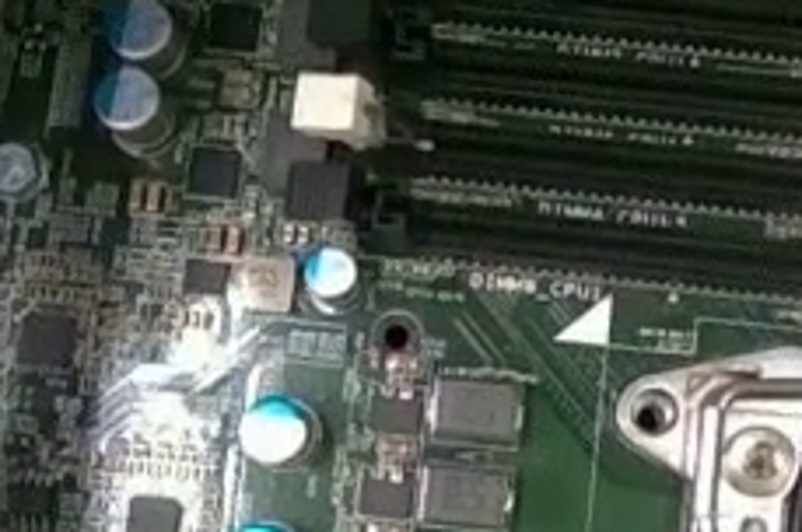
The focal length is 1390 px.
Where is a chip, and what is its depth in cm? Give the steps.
Position in the image: (474, 411)
Endpoints: (433, 407), (524, 416)
Span in the image = √((524 − 433)² + (416 − 407)²) = 91 px
Real span ≈ 1.1 cm
Depth = focal length × real span ÷ span in the image = 1390 × 1.1 ÷ 91 = 16.8 cm
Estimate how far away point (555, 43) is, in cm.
17.6
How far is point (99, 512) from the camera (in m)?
0.17
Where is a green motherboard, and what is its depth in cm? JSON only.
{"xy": [99, 313], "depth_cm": 17.3}
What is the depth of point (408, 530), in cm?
16.9
